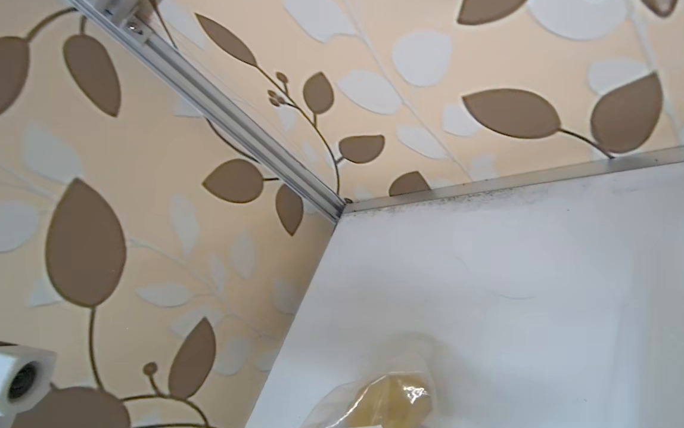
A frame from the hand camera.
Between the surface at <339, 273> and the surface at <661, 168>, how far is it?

approximately 0.466 metres

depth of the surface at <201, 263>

approximately 0.686 metres

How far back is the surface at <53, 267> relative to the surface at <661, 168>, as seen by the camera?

approximately 0.231 metres

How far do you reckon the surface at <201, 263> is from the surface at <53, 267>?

approximately 0.169 metres

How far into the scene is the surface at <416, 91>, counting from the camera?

approximately 0.490 metres

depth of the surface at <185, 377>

approximately 0.656 metres

